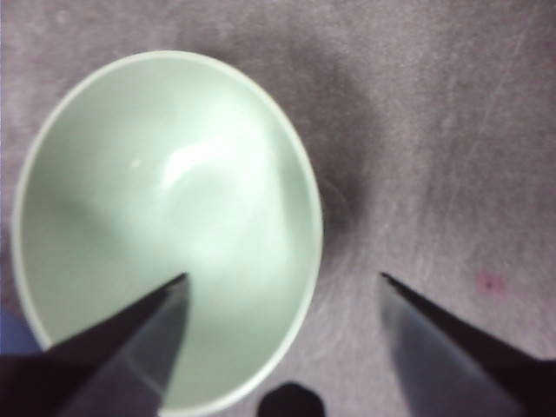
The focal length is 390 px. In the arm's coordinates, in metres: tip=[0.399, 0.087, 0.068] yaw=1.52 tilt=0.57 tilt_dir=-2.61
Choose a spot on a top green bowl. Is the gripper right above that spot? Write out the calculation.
Top green bowl: at (167, 168)
Where the gripper would land: (304, 277)
Gap right in the picture ≈ -0.073 m
Gap up in the picture ≈ 0.049 m
Picture right, in the arm's axes = (cos(yaw), sin(yaw)) = (cos(1.52), sin(1.52)) = (0.051, 0.999)
Picture up, in the arm's axes = (-sin(yaw), cos(yaw)) = (-0.999, 0.051)
Move = gap right × picture right + gap up × picture up = -0.073 × (0.051, 0.999) + 0.049 × (-0.999, 0.051) = (-0.053, -0.070) m
Goal = tip + move = (0.399, 0.087) + (-0.053, -0.070) = (0.346, 0.017) m
Distance to move = √((-0.053)² + (-0.070)²) = 0.088 m
Lined up (within 0.02 m)? 0.088 ≥ 0.02, so no
